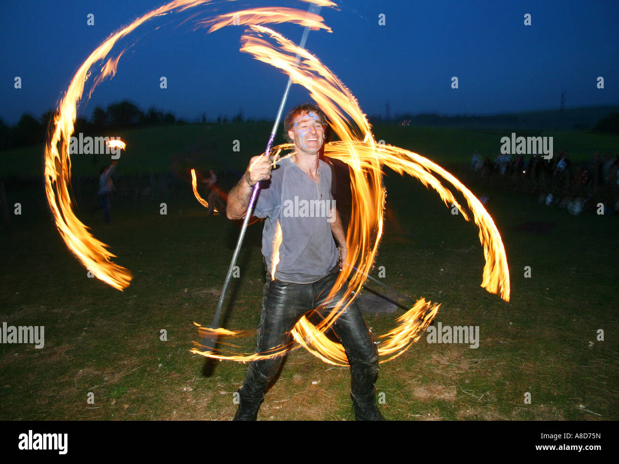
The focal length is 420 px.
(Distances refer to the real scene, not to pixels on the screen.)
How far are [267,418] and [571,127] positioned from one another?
85709mm

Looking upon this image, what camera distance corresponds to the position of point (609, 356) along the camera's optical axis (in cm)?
453

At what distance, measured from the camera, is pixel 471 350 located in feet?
15.7

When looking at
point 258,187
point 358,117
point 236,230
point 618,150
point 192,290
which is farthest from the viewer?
point 618,150

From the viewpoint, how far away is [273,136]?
125 inches

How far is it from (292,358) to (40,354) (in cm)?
295

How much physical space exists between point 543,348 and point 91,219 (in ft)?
48.7

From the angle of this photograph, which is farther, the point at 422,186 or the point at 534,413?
the point at 422,186

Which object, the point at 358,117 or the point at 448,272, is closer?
the point at 358,117

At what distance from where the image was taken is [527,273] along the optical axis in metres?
7.33

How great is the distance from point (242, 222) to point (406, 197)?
16850 millimetres

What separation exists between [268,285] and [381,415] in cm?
150

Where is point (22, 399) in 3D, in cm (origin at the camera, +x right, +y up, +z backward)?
(-273, -159, -399)

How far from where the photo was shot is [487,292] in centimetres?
654

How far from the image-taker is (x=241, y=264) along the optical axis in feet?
28.4

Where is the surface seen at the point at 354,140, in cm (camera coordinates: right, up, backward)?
(55, 112, -509)

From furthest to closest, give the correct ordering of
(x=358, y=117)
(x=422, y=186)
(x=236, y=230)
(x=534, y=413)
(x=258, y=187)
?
1. (x=422, y=186)
2. (x=236, y=230)
3. (x=358, y=117)
4. (x=534, y=413)
5. (x=258, y=187)

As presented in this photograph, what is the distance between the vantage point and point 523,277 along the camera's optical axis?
7158mm

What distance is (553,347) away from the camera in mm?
4745

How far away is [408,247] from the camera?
31.3ft

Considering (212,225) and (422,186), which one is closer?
(212,225)

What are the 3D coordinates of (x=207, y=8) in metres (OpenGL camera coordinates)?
(-1.23, 2.69, -5.06)
